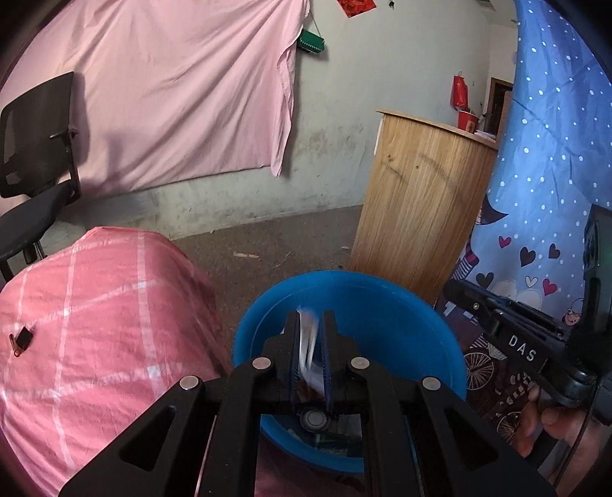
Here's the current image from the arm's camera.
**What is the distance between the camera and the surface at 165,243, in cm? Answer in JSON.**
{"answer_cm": 29.1}

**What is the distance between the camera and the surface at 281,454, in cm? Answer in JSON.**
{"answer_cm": 13.8}

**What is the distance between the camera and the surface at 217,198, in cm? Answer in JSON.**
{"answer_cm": 114.0}

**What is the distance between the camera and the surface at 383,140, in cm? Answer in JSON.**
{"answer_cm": 57.8}

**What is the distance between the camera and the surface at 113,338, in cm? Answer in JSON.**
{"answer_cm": 13.6}

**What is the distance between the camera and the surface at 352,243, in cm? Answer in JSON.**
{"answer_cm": 131.9}

